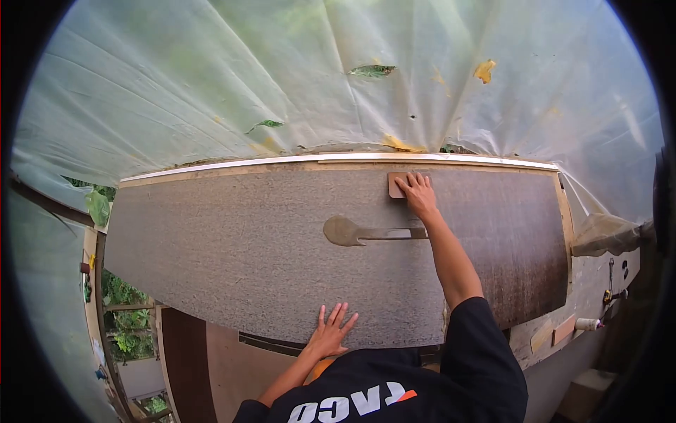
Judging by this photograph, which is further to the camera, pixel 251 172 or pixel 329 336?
pixel 251 172

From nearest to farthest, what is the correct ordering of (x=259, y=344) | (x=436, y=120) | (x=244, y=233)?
(x=436, y=120), (x=244, y=233), (x=259, y=344)

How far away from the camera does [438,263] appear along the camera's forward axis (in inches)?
16.20

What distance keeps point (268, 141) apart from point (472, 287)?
0.661m

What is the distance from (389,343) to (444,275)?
0.283 meters

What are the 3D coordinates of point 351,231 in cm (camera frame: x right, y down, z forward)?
(3.1, 8.6, 62.9)

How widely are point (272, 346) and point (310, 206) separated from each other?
3.755ft

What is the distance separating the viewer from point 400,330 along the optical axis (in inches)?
19.95

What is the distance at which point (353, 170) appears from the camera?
686mm

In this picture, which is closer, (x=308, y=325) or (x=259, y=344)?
(x=308, y=325)

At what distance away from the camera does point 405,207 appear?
62.5 centimetres

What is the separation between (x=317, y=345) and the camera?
46.5cm

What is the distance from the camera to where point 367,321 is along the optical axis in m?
0.531

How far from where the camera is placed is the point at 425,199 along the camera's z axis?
53.0 centimetres

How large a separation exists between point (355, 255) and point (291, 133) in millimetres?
398

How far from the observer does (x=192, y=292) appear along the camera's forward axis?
599 millimetres

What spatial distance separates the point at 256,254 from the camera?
62.9cm

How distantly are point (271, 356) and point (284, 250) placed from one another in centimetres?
115.0

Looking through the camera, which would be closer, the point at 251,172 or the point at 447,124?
the point at 447,124

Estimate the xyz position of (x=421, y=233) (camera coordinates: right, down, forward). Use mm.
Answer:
(251, 96, 637)

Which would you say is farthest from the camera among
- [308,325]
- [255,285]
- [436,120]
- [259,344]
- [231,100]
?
[259,344]

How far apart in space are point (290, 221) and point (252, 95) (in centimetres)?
38.6

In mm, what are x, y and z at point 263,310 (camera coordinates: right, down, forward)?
(-234, 328, 567)
